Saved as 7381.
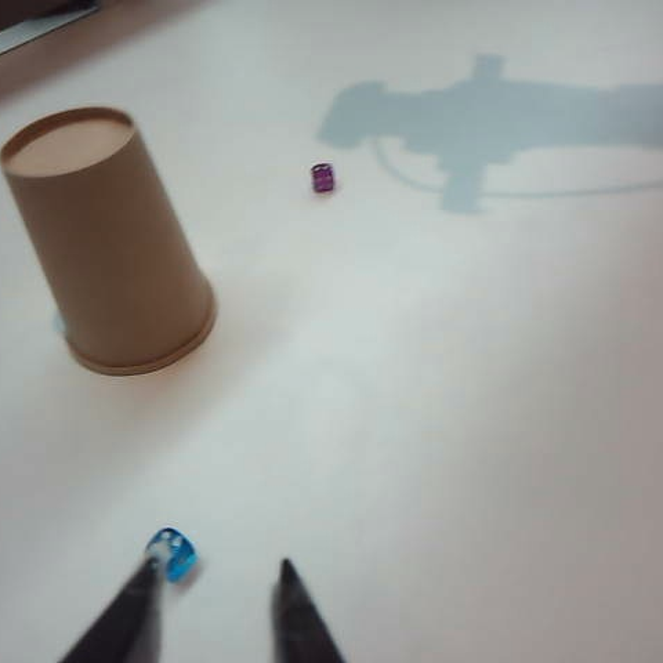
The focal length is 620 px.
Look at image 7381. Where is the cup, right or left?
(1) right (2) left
2

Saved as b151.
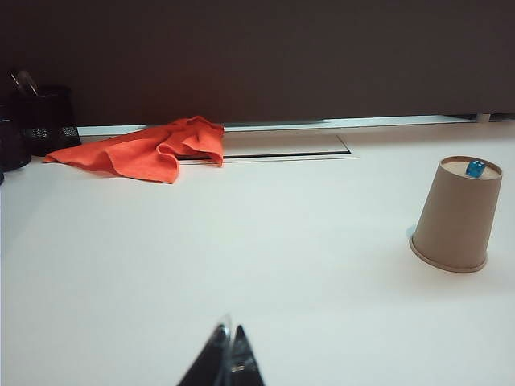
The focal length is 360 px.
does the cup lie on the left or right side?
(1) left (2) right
2

